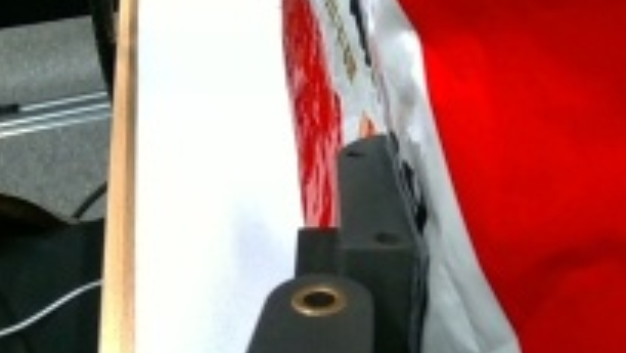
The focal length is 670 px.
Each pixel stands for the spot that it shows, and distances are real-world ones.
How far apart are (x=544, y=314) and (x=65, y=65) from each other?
5.044 feet

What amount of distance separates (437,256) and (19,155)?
1334 mm

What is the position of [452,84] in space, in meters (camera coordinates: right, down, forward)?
(0.015, -0.010, 0.072)

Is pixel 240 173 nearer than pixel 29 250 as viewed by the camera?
Yes

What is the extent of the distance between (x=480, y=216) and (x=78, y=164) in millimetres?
1267

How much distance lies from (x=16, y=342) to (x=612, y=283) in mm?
309

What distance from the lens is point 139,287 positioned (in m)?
0.224

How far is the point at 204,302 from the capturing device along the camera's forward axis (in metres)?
0.216

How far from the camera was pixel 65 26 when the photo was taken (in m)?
1.580

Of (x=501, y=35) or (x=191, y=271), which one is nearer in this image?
(x=501, y=35)

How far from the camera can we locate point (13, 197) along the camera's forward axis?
1.210ft

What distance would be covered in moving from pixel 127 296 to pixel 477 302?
17.6 centimetres

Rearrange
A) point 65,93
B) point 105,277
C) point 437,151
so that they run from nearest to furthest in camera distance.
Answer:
point 437,151 → point 105,277 → point 65,93

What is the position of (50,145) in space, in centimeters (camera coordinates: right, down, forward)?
(-50.0, -6.0, 129.6)

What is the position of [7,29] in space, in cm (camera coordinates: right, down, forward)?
(-72.3, -35.1, 159.8)

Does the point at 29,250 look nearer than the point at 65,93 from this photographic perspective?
Yes

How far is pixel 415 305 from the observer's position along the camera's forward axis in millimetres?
83

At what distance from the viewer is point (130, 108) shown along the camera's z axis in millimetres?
300

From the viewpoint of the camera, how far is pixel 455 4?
7.0cm

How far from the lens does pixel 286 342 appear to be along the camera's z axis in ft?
0.222

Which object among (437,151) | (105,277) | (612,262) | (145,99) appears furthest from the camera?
(145,99)

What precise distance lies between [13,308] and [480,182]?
0.310 meters

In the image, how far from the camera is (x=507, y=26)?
0.063m
